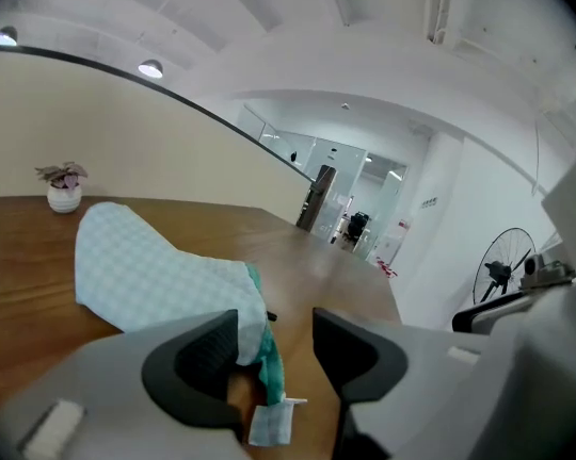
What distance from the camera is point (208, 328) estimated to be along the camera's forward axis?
0.232ft

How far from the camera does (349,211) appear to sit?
381.0cm

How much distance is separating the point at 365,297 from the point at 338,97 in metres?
2.221

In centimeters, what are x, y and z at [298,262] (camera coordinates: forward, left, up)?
(33.9, -2.2, -7.0)

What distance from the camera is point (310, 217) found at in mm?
1788

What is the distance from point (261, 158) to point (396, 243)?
251.9 centimetres

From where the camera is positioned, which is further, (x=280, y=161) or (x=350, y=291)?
(x=280, y=161)

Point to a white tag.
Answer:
(270, 424)

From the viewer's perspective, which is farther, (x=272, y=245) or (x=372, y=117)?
(x=372, y=117)

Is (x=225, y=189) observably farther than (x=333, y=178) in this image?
No

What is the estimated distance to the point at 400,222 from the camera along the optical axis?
2.289m

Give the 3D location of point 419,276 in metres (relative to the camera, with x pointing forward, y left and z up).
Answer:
(1.305, -1.297, -0.449)

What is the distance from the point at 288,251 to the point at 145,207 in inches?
13.54

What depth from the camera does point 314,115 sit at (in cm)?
347.0

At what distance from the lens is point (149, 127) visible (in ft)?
0.827

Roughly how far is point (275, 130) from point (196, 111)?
4.443 metres

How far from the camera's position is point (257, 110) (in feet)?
10.657

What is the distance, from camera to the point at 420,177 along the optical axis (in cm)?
254.6
